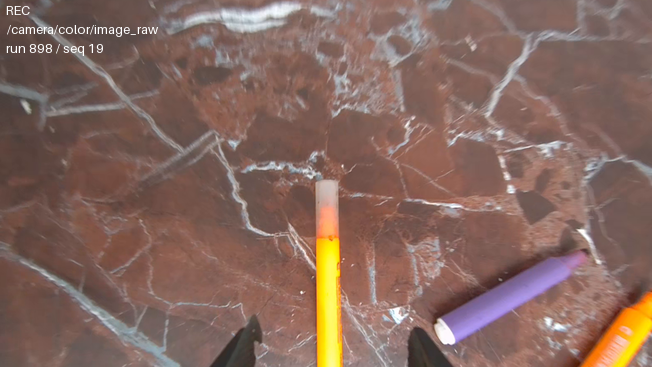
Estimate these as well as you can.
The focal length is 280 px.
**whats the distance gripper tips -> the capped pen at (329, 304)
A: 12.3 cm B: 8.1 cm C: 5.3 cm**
B

